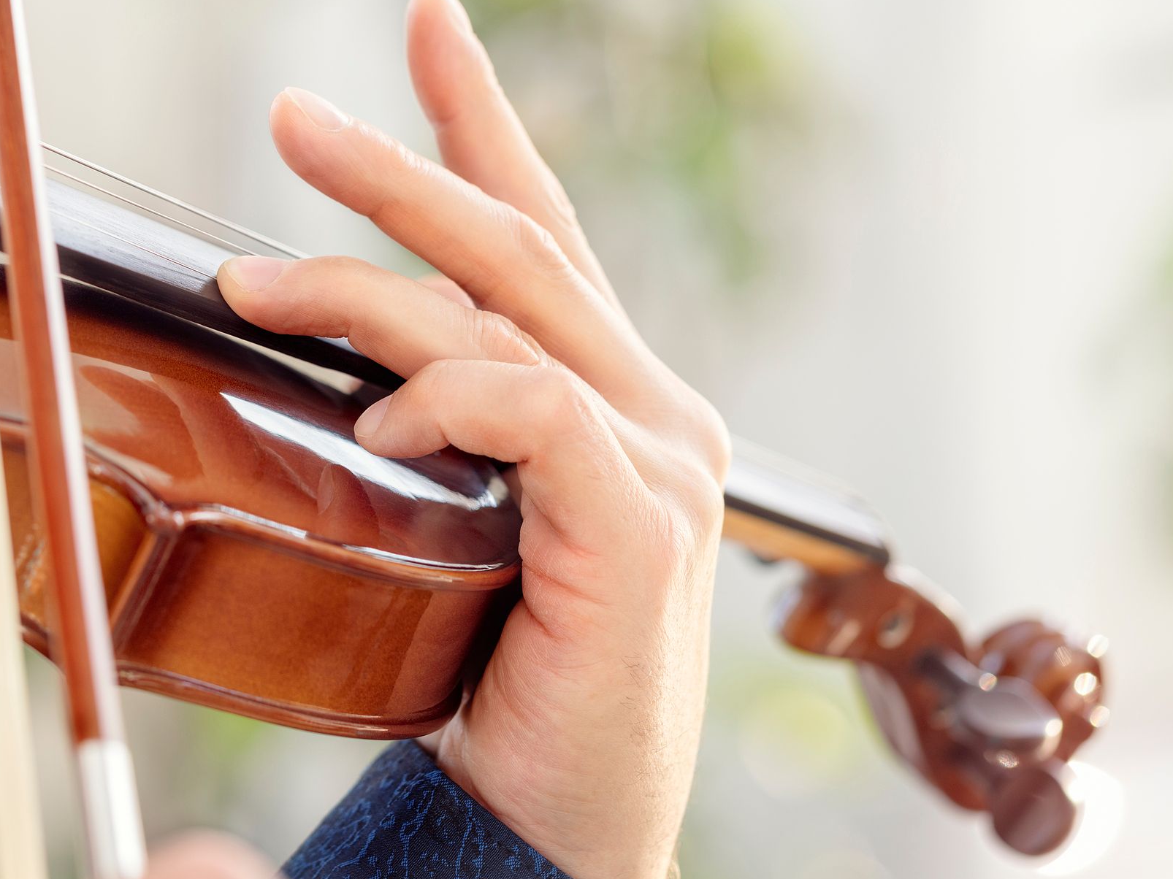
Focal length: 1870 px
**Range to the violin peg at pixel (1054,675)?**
~34.8 centimeters

